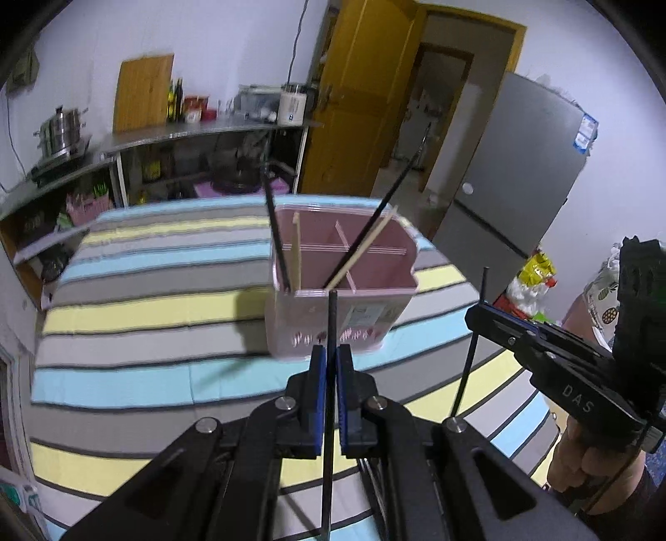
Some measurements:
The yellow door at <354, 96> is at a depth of 134.1 cm.
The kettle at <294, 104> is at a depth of 107.5 cm.
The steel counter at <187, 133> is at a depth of 84.8 cm.
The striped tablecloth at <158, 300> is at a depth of 28.3 cm.
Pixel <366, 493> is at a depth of 18.7 cm.
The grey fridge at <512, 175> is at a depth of 83.9 cm.
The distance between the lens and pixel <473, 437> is 5.7 cm.
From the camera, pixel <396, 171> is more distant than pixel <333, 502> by 311.5 cm.
